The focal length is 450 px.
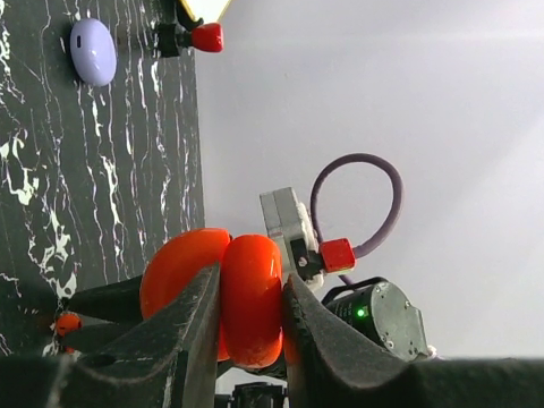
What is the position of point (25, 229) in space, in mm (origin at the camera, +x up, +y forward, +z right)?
(-15, 260, -148)

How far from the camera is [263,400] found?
0.59 metres

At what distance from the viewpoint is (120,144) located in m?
0.42

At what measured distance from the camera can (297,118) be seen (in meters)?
0.80

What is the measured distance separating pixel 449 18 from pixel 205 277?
783mm

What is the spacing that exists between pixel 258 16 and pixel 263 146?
22.3cm

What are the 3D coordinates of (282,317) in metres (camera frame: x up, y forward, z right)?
(-0.035, 0.134, 0.003)

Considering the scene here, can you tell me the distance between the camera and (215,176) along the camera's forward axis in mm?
819

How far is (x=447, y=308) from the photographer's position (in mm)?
851

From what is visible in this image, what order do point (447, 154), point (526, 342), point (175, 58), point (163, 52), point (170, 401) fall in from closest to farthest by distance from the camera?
1. point (170, 401)
2. point (163, 52)
3. point (175, 58)
4. point (447, 154)
5. point (526, 342)

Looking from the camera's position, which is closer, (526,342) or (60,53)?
(60,53)

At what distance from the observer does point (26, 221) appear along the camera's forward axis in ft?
0.85

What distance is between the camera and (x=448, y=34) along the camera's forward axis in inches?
30.24

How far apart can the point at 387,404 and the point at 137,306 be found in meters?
0.29

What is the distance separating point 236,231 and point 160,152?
0.33 m

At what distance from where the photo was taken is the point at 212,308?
115 millimetres

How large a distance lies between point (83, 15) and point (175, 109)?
10.67 inches

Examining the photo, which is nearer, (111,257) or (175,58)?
(111,257)

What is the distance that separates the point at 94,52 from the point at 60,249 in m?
0.14

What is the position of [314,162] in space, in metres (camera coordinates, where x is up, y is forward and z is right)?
(0.074, 0.813, 0.076)

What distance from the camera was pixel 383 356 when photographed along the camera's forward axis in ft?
0.26

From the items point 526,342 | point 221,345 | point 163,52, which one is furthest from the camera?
point 526,342

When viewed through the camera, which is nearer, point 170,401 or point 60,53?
point 170,401
